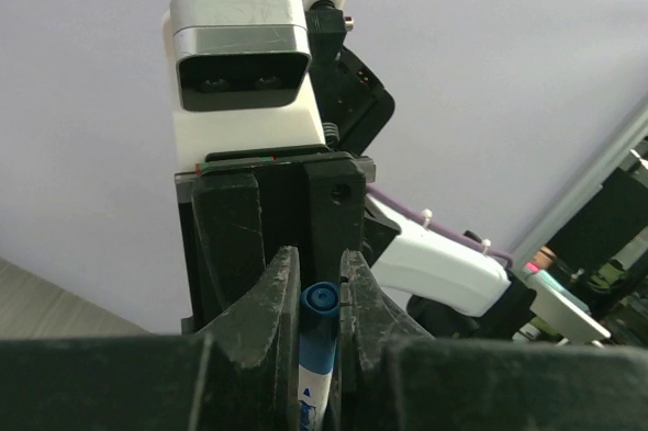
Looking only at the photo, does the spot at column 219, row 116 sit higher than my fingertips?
yes
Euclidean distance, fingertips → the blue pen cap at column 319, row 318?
2.3 centimeters
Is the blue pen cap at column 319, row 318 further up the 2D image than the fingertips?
no
